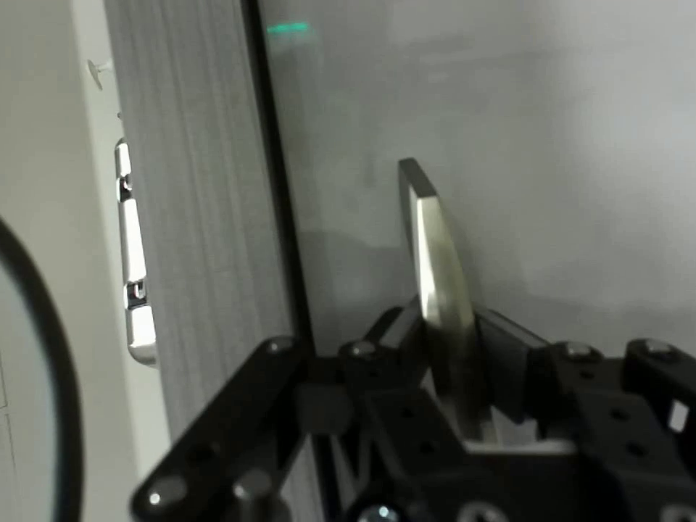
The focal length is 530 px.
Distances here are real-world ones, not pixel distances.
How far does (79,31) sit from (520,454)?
3.098 feet

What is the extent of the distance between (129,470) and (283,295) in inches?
29.43

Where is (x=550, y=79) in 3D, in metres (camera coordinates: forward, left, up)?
(0.176, -0.066, 0.060)

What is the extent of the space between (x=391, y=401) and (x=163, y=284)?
0.073 meters

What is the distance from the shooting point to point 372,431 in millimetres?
99

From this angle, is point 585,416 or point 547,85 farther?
point 547,85

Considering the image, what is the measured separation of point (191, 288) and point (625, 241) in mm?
135

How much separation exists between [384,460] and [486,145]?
0.390ft

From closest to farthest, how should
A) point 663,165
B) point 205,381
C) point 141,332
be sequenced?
point 205,381, point 663,165, point 141,332

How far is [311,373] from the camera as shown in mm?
117

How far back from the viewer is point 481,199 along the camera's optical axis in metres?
0.176

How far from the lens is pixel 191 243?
5.64 inches

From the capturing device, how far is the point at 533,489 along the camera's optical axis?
3.49 inches

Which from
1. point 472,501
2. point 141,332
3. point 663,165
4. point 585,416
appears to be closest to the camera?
point 472,501

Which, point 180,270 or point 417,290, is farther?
point 417,290

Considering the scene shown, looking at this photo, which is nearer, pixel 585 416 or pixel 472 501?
pixel 472 501

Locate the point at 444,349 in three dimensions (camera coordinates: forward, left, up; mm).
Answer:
(129, -23, -21)

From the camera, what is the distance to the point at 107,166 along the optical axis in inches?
31.60

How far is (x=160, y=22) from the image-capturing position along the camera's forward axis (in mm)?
146

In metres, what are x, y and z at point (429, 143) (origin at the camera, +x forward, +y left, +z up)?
(0.176, -0.027, 0.039)

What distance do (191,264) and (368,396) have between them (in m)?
0.065

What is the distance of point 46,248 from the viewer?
78.7 centimetres

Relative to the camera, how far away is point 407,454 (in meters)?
0.087
